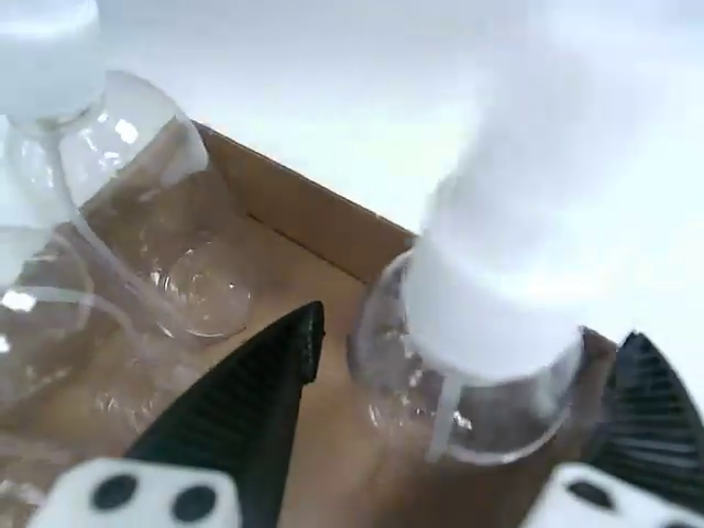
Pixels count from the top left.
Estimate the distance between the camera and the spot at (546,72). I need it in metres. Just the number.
0.255

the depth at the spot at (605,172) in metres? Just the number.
0.225

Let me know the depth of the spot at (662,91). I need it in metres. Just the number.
0.247

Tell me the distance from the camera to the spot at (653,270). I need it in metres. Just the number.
0.201

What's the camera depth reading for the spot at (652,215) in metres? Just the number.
0.213

